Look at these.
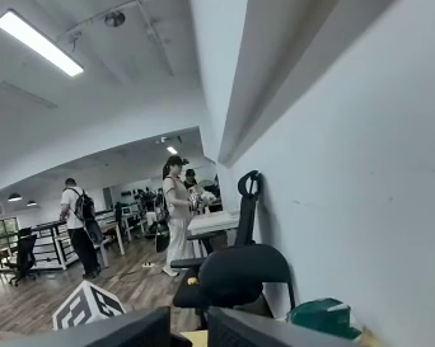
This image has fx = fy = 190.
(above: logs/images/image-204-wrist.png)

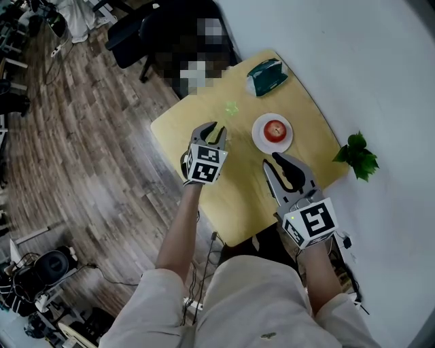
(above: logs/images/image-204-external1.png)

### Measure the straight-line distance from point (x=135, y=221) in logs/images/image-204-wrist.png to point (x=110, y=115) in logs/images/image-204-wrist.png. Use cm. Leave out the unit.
286

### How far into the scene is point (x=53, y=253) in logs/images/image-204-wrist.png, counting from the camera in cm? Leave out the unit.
316

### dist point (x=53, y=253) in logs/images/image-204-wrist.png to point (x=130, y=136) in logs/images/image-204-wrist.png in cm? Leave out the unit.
323

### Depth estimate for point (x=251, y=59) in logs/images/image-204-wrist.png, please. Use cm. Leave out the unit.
63

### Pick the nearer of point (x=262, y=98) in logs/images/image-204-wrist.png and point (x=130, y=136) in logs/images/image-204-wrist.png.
point (x=262, y=98) in logs/images/image-204-wrist.png

